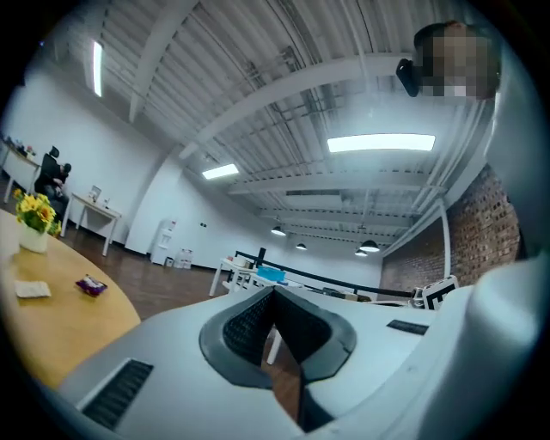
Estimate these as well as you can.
Point x=270, y=271 is how far from the camera? 1.73 m
Point x=312, y=260 to point x=315, y=135, how far? 5.12 m
how far point x=355, y=221 from point x=270, y=271 3.12 m
I want the depth gap: how far behind point x=353, y=143 is point x=355, y=221? 2.39 m
Looking at this photo, what's the depth of point x=312, y=260? 5.62 m
does point x=370, y=113 exceed 0.5 m in distance from the camera yes
